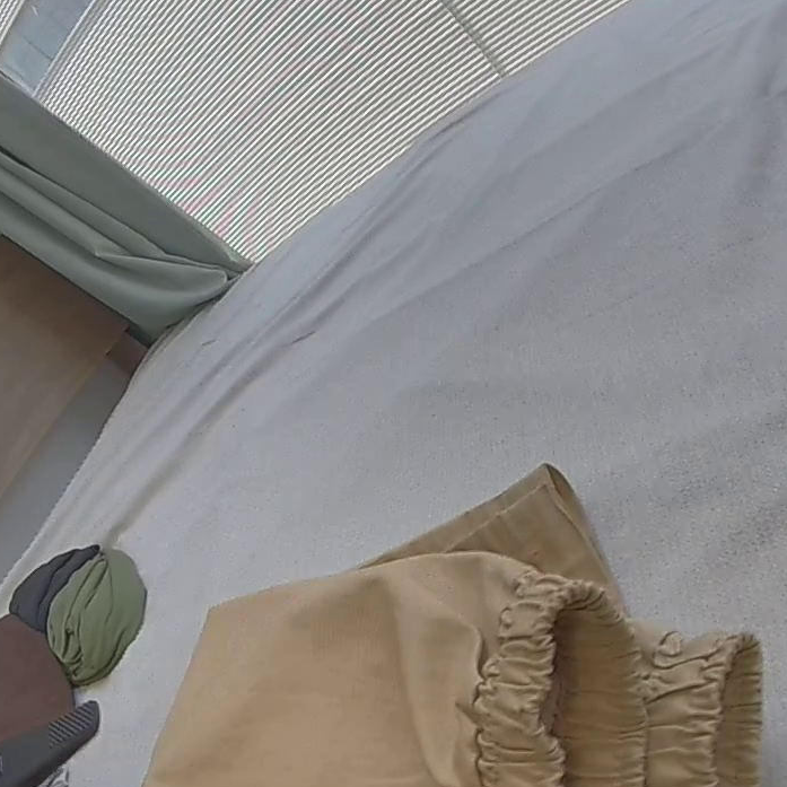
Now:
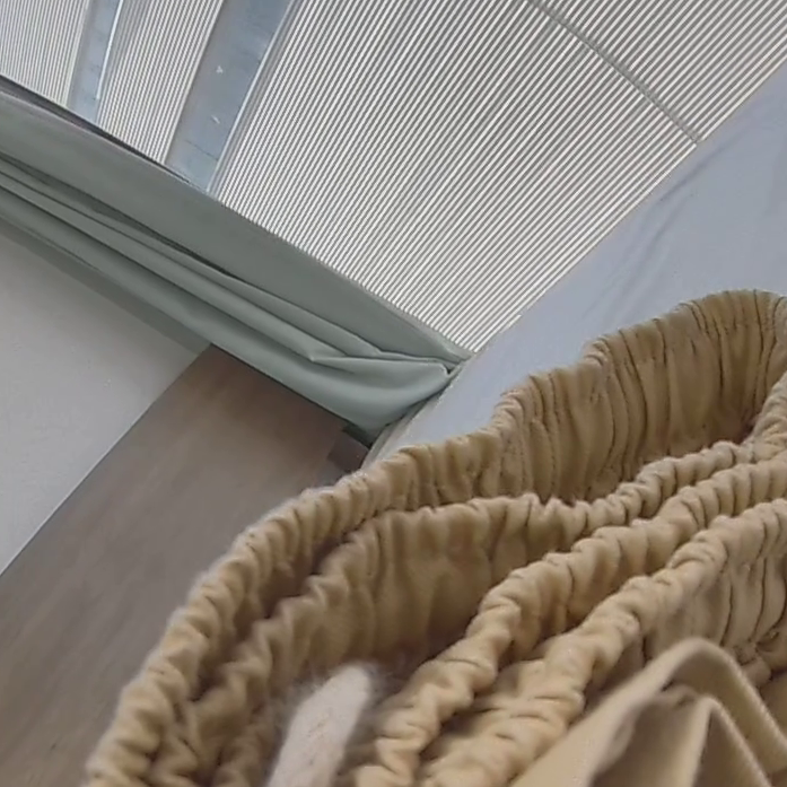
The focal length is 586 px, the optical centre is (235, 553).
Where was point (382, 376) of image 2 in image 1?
[165, 278]
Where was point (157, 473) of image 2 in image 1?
out of view
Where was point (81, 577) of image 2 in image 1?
out of view
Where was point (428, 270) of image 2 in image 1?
[222, 183]
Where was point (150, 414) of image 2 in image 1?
out of view
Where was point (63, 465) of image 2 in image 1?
out of view
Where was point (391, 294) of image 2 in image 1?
[184, 203]
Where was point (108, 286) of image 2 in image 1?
out of view
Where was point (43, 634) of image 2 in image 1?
out of view
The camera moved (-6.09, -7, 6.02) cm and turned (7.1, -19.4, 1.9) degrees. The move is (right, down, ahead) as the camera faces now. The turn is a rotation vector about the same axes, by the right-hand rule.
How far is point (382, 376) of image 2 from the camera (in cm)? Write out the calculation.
Match in image 1: (165, 278)
Lens distortion: too large to triangulate
Depth by eye: about 120.3 cm
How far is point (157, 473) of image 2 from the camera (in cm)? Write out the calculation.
Match in image 1: out of view, so can't triangulate
Depth by eye: about 121.0 cm
